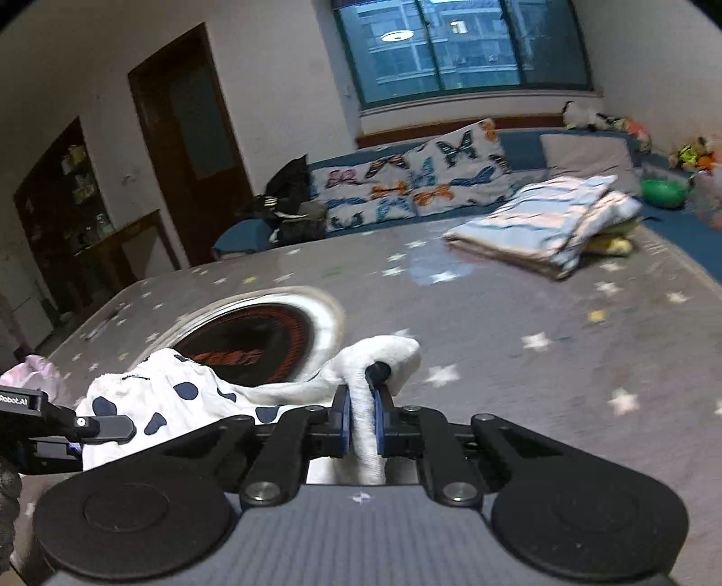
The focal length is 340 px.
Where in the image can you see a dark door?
[189, 134]

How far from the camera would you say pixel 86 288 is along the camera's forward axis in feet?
10.604

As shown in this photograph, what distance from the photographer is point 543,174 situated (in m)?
1.657

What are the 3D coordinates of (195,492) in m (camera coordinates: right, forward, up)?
(-0.032, 0.053, -0.035)

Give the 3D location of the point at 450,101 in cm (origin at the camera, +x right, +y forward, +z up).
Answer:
(67.3, 212.4, 159.9)

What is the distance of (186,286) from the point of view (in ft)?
2.122

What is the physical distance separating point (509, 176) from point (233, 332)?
1794mm

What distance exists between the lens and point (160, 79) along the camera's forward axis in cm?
200.4

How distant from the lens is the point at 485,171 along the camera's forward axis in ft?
5.506

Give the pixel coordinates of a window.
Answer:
(451,45)

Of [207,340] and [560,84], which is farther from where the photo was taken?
[560,84]

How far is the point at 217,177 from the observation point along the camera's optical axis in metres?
2.483

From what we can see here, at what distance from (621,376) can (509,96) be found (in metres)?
2.617

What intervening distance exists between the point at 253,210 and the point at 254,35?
1347 mm

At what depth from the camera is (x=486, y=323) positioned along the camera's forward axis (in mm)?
323

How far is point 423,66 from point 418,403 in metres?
2.877

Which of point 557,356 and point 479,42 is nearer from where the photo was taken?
point 557,356

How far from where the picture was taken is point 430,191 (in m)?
1.770

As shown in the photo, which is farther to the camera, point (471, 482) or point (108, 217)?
point (108, 217)
